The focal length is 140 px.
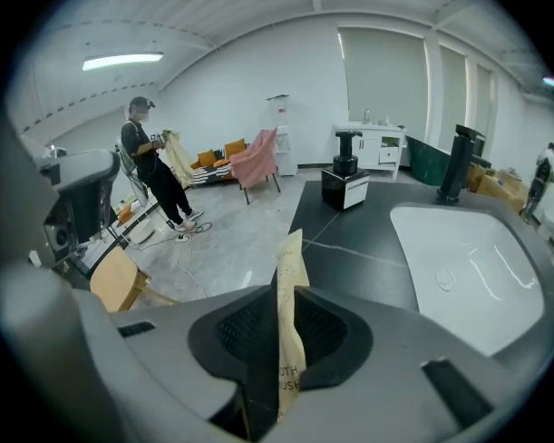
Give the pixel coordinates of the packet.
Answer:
(288, 298)

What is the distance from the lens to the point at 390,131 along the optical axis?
1.336 metres

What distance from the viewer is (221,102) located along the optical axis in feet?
6.986

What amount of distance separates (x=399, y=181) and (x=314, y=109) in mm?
1843

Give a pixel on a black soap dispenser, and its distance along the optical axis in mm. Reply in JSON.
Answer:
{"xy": [345, 180], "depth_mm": 216}

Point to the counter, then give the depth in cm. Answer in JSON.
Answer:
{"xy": [354, 233], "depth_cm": 21.1}

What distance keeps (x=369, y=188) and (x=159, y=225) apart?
2980 mm

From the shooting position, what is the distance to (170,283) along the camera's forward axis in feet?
3.693

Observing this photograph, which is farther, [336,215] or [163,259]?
[163,259]

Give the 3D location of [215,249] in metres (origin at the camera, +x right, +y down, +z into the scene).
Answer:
(-0.654, 0.294, 1.377)

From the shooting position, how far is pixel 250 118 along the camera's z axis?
2.251 metres

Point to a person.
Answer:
[151,162]

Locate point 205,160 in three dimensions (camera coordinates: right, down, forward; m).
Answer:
(-1.806, -1.522, 3.049)

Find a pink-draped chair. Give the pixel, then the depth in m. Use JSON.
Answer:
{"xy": [259, 162], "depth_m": 1.684}

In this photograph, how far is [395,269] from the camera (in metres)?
0.148

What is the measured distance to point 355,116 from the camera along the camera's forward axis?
5.724 ft

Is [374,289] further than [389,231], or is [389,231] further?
[389,231]

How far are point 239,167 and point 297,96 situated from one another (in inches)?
64.43

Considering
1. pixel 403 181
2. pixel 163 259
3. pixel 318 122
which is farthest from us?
pixel 318 122

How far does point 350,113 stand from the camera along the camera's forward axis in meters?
1.746

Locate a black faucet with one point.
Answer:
(459, 162)

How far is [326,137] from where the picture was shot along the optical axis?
212.1 cm

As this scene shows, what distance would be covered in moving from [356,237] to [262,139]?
2.174m
